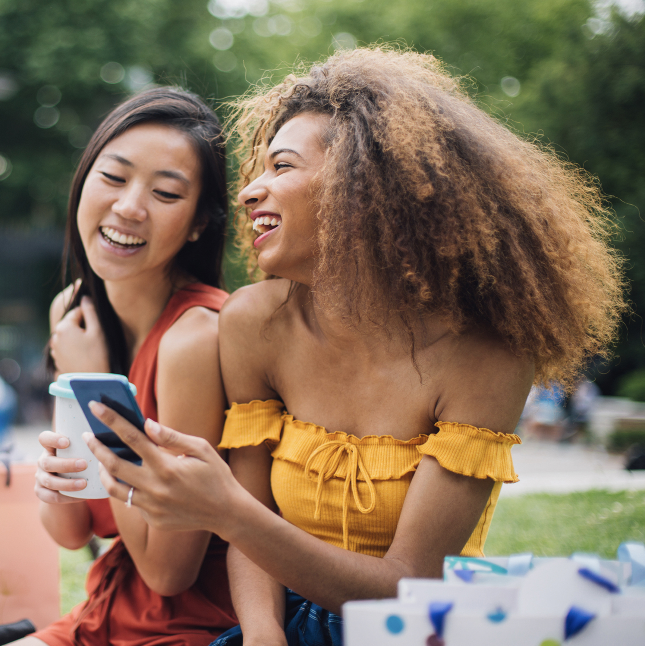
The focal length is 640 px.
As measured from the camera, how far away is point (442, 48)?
60.5 feet

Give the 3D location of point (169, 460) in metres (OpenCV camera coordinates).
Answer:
(-0.30, 0.27, 1.25)

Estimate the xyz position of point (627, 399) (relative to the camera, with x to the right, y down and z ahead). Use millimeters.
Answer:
(6529, 1641, 13758)

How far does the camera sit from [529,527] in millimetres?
4371

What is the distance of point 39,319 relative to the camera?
1836 cm

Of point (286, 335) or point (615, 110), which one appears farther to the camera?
point (615, 110)

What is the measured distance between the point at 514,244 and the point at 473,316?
219 millimetres

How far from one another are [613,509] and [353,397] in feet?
11.5

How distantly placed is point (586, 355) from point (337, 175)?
983 mm

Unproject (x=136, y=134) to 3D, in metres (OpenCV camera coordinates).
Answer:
(-0.67, -0.68, 2.32)

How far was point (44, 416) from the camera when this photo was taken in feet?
47.5

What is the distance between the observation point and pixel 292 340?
1962mm

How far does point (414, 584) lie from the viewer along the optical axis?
3.48 ft

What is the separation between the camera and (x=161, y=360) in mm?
2117

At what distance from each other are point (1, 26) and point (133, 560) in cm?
1913

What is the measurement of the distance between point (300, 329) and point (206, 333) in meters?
0.36

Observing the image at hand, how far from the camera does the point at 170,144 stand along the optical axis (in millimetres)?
2316

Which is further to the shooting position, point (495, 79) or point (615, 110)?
point (495, 79)

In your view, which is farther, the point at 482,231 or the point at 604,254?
the point at 604,254

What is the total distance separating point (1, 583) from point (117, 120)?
5.89 ft

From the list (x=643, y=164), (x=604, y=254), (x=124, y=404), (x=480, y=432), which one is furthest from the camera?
(x=643, y=164)

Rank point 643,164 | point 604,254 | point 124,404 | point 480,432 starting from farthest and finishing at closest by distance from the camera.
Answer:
point 643,164 → point 604,254 → point 480,432 → point 124,404

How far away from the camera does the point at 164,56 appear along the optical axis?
1803 centimetres
